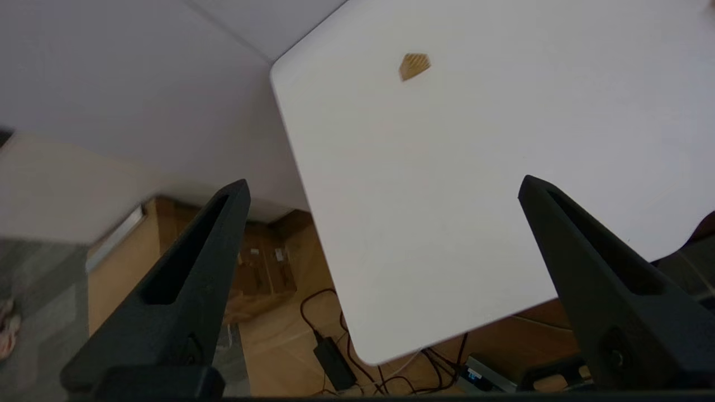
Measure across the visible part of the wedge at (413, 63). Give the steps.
Physical size: about 4.9 cm
Endpoints: (399, 70), (428, 57)
Apparent size = sqrt((428 - 399)^2 + (70 - 57)^2) = 32 px
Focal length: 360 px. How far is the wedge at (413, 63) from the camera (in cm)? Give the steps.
Distance from the camera = focal length * physical size / apparent size = 360 * 4.9 / 32 = 55.1 cm
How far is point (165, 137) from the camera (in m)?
0.823
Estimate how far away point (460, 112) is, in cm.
51.1
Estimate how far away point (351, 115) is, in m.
0.606
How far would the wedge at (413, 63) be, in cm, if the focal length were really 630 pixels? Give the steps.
Distance from the camera = focal length * physical size / apparent size = 630 * 4.9 / 32 = 96.5 cm
